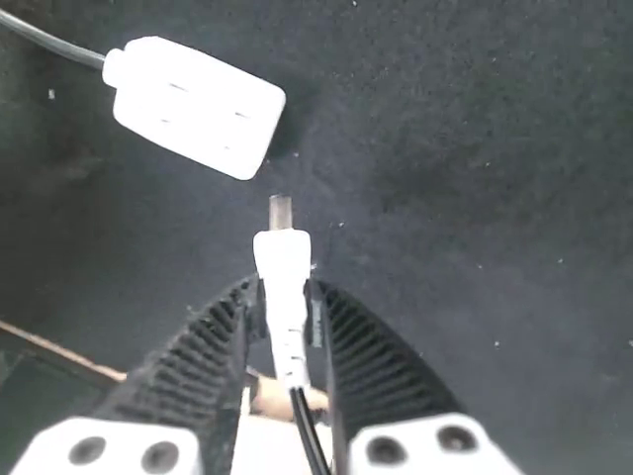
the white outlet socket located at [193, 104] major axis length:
5.8 cm
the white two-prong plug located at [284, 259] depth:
12.9 cm
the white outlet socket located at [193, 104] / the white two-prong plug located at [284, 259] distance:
5.7 cm
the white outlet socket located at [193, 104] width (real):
3.2 cm
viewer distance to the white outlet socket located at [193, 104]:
14.0 cm
